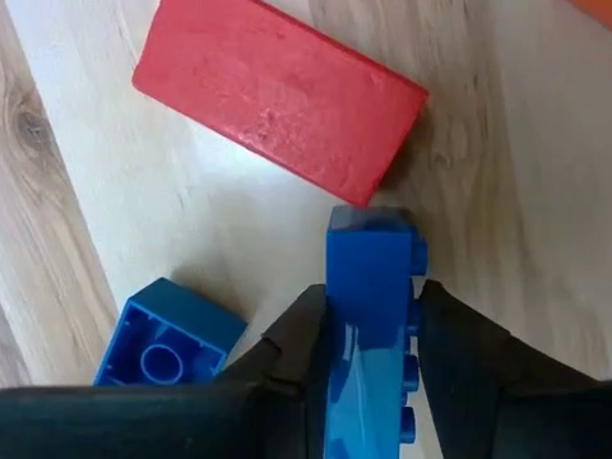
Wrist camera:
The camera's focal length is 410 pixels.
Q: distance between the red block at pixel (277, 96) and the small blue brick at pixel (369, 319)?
2.1 inches.
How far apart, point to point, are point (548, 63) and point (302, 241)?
3.3 inches.
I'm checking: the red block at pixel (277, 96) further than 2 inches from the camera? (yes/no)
Yes.
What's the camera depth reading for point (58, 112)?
5.1 inches.
